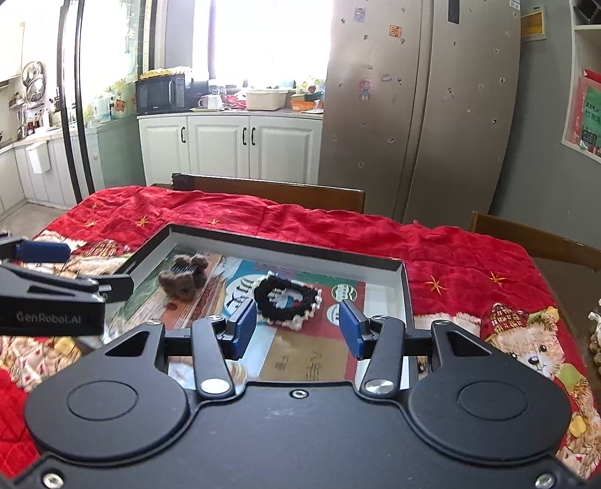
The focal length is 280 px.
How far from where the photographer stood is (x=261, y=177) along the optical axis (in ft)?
5.708

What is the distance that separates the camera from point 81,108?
1203 millimetres

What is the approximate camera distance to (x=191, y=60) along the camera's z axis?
1.740m

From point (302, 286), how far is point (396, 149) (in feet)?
3.477

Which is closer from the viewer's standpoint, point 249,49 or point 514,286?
point 514,286

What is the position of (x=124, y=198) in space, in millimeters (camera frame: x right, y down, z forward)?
(-365, -81, 504)

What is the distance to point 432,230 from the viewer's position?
45.8cm

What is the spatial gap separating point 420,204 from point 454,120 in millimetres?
435

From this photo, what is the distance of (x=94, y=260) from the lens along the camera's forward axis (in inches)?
13.23

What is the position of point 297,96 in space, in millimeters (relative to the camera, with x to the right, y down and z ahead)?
(-8, -871, 1590)

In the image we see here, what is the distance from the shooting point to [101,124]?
4.882 ft

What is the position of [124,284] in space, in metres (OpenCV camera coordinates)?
(-0.118, 0.032, 0.161)

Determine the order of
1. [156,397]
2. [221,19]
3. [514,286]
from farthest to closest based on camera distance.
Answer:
[221,19]
[514,286]
[156,397]

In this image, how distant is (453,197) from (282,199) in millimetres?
978

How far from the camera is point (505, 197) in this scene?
1.118 metres

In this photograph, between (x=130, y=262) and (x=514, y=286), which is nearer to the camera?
(x=130, y=262)

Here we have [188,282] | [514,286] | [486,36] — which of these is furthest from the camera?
[486,36]

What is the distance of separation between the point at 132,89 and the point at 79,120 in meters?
0.584

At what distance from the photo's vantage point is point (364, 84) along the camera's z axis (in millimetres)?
1043

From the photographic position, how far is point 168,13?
1533mm

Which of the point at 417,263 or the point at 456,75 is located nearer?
the point at 417,263

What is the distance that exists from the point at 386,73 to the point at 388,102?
13.1cm

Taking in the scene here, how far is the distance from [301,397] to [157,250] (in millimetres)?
344
